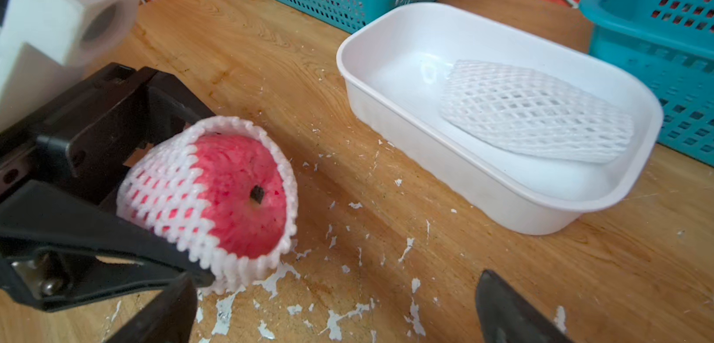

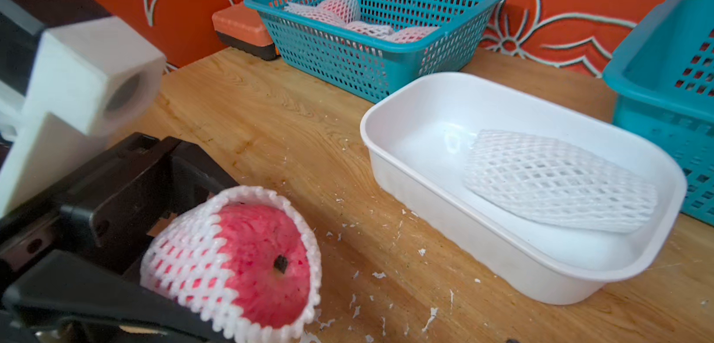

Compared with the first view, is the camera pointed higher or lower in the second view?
higher
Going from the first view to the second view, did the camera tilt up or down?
up
